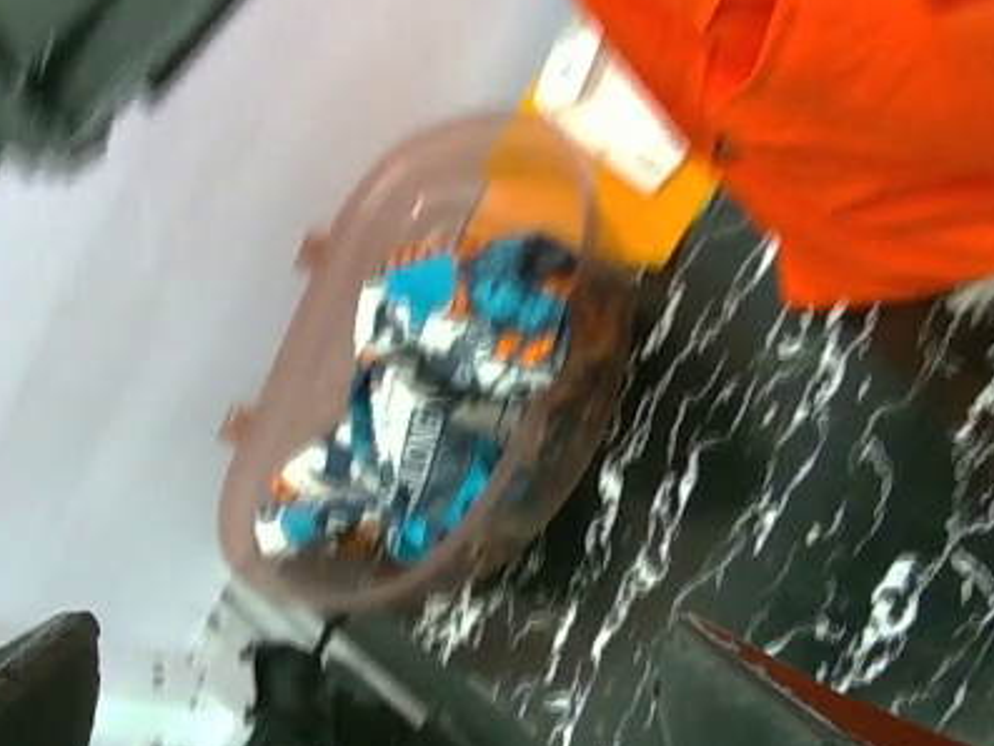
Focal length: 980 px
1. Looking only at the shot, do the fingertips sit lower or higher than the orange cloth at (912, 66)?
lower
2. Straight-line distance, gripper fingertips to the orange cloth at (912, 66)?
32.0 cm
